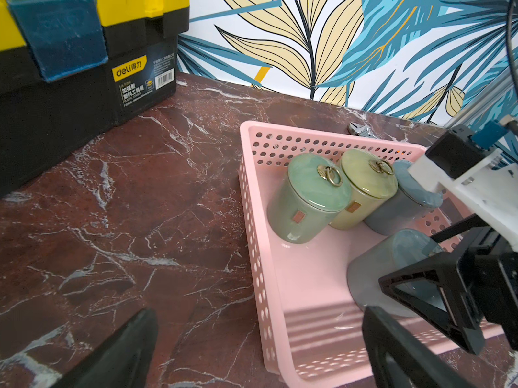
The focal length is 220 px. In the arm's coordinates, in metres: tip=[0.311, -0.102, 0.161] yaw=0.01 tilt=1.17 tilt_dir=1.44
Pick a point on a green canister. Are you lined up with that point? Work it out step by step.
Green canister: pixel (312, 197)
Going straight down, the gripper lands at: (209, 350)
Error right in the image ≈ 0.078 m
Error up in the image ≈ 0.119 m
Image right, in the arm's axes = (cos(yaw), sin(yaw)) = (cos(0.01), sin(0.01)) = (1.000, 0.010)
Image up, in the arm's axes = (-sin(yaw), cos(yaw)) = (-0.010, 1.000)
Move = error right × image right + error up × image up = 0.078 × (1.000, 0.010) + 0.119 × (-0.010, 1.000) = (0.077, 0.120) m
Goal = tip + move = (0.311, -0.102) + (0.077, 0.120) = (0.388, 0.018) m
Distance to move = √(0.077² + 0.120²) = 0.143 m
Lined up (within 0.02 m)? 0.143 ≥ 0.02, so no
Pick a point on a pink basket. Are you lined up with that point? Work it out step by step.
Pink basket: pixel (310, 317)
Going straight down, the gripper lands at: (209, 350)
Error right in the image ≈ 0.109 m
Error up in the image ≈ 0.031 m
Image right, in the arm's axes = (cos(yaw), sin(yaw)) = (cos(0.01), sin(0.01)) = (1.000, 0.010)
Image up, in the arm's axes = (-sin(yaw), cos(yaw)) = (-0.010, 1.000)
Move = error right × image right + error up × image up = 0.109 × (1.000, 0.010) + 0.031 × (-0.010, 1.000) = (0.109, 0.032) m
Goal = tip + move = (0.311, -0.102) + (0.109, 0.032) = (0.420, -0.070) m
Distance to move = √(0.109² + 0.032²) = 0.114 m
Lined up (within 0.02 m)? 0.114 ≥ 0.02, so no
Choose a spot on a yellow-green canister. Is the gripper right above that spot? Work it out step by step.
Yellow-green canister: pixel (368, 171)
Going straight down, the gripper lands at: (209, 350)
Error right in the image ≈ 0.160 m
Error up in the image ≈ 0.169 m
Image right, in the arm's axes = (cos(yaw), sin(yaw)) = (cos(0.01), sin(0.01)) = (1.000, 0.010)
Image up, in the arm's axes = (-sin(yaw), cos(yaw)) = (-0.010, 1.000)
Move = error right × image right + error up × image up = 0.160 × (1.000, 0.010) + 0.169 × (-0.010, 1.000) = (0.158, 0.171) m
Goal = tip + move = (0.311, -0.102) + (0.158, 0.171) = (0.469, 0.069) m
Distance to move = √(0.158² + 0.171²) = 0.233 m
Lined up (within 0.02 m)? 0.233 ≥ 0.02, so no
